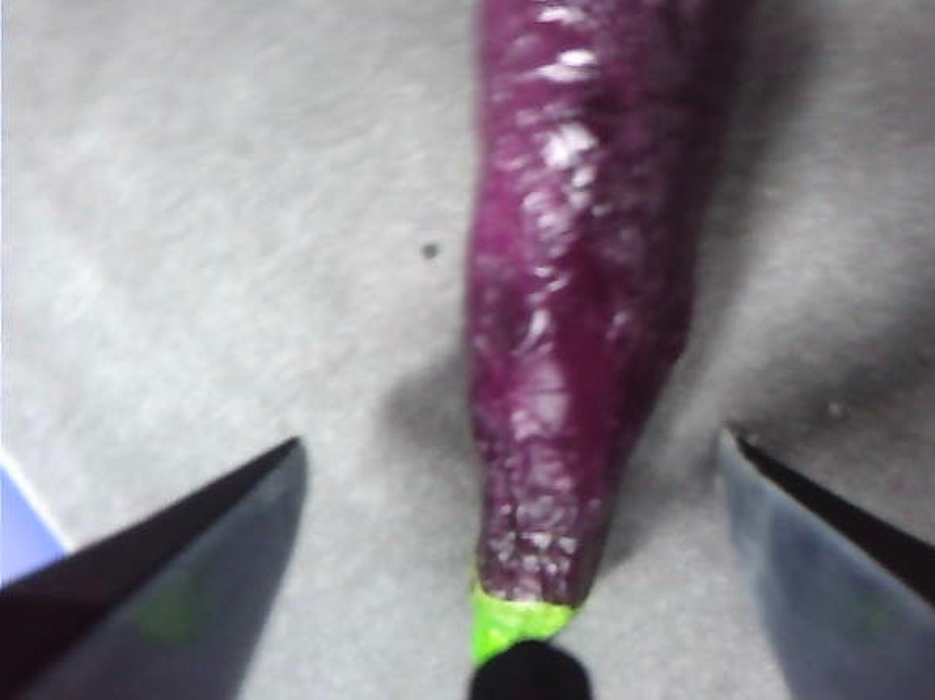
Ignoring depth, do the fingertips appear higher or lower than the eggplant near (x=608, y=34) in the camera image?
The fingertips are lower in the camera image.
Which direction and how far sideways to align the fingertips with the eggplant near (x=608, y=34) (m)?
For the eggplant: 0.010 metres to the right.
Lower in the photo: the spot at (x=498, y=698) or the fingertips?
In the photo, the spot at (x=498, y=698) appears lower than the fingertips.
